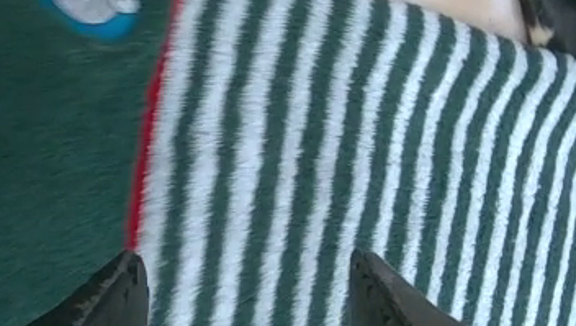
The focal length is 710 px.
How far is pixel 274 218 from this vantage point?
251 millimetres

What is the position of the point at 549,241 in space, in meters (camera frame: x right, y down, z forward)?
(0.120, 0.036, 0.333)

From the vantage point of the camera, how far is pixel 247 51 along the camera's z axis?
0.236 metres

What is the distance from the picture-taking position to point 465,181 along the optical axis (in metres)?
0.300

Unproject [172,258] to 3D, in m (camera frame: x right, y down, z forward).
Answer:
(-0.038, 0.031, 0.231)

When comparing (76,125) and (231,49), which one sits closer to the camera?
(76,125)

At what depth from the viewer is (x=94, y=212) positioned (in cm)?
21.4

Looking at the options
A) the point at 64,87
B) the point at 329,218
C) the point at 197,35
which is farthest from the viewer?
the point at 329,218

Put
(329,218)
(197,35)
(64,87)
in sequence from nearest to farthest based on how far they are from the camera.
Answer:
(64,87)
(197,35)
(329,218)

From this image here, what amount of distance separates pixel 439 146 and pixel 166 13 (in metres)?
0.130

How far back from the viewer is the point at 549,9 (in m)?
0.315

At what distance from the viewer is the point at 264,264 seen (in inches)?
9.87

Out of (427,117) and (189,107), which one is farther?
(427,117)

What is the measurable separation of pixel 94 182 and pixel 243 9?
0.073m

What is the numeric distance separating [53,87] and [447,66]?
6.00 inches

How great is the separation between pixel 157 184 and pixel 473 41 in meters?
0.139

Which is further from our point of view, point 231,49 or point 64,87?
point 231,49

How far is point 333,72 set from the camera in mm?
255

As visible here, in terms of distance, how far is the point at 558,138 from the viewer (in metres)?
0.326

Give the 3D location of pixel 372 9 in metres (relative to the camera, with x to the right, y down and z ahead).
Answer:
(0.030, -0.055, 0.256)

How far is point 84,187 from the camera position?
0.211 metres

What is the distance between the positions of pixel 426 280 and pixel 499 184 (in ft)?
0.181
